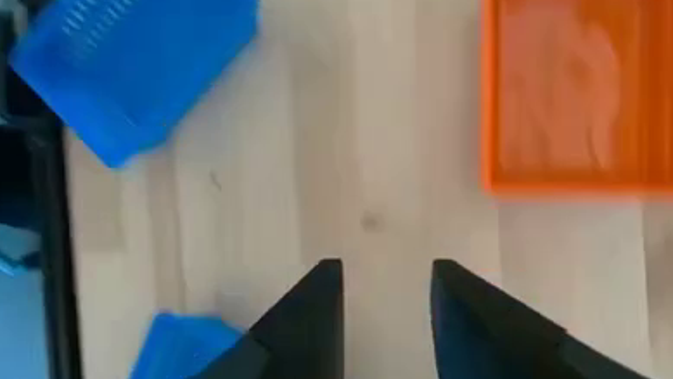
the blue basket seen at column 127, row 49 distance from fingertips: 390 mm.
